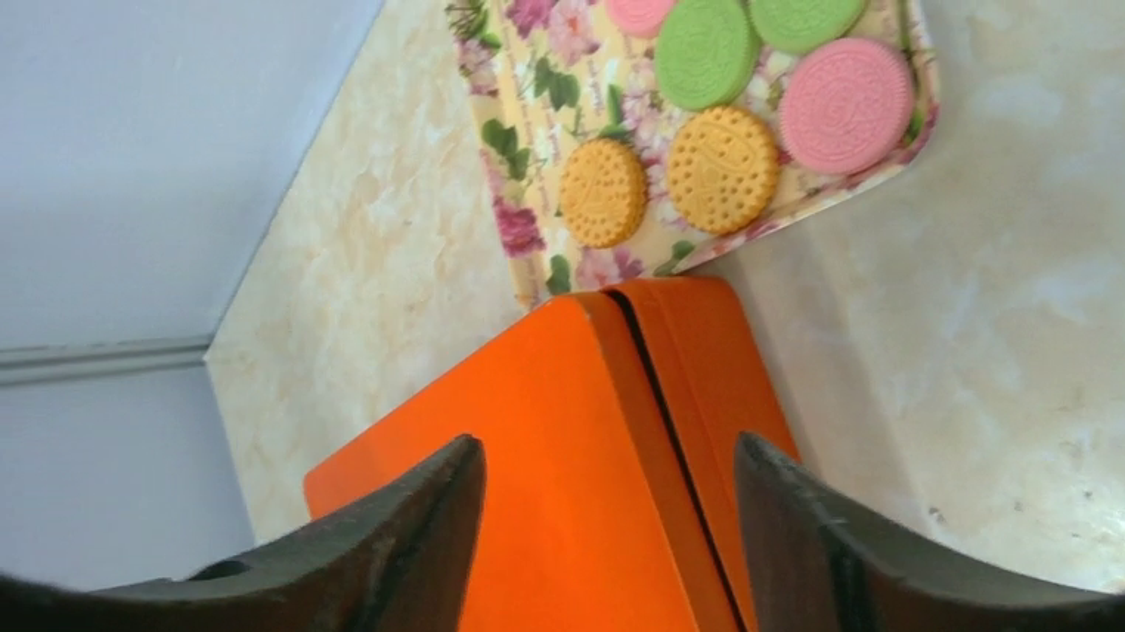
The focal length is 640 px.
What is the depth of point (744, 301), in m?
0.26
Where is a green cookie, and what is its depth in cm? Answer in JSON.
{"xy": [706, 43], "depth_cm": 24.8}
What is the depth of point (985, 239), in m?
0.20
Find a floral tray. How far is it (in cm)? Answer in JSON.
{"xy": [558, 74], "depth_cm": 31.7}
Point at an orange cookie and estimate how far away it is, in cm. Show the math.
Location: (724, 154)
Edges: (723, 107), (723, 234)
Apparent span = 234 - 107 = 127 px
Actual span ≈ 4.8 cm
Distance from the camera = focal length * actual span / apparent span = 640 * 4.8 / 127 = 24.2 cm
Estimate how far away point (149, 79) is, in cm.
42.8
